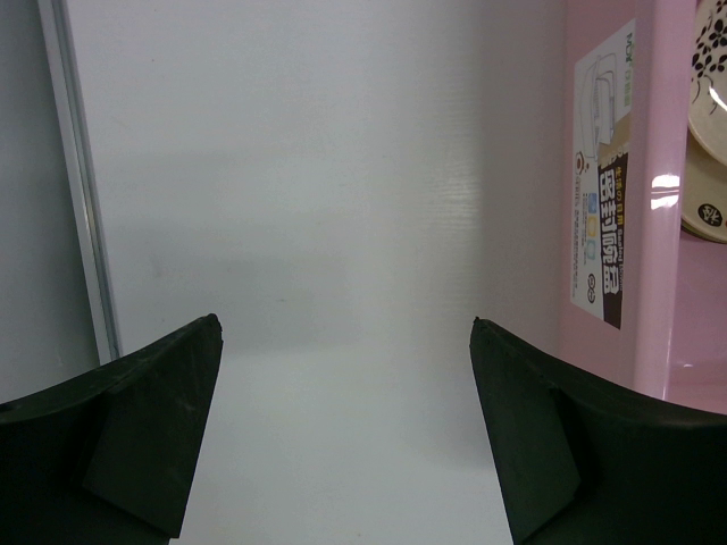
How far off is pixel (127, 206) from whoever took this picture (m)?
I'd estimate 0.321 meters.
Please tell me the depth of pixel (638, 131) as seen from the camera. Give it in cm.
Roughly 17.7 centimeters from the viewpoint.
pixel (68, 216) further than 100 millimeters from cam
yes
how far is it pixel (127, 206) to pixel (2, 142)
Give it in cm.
Looks like 10.2 centimeters.
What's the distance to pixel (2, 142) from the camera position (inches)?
The camera is 12.6 inches from pixel (2, 142).
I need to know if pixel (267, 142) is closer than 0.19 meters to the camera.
no
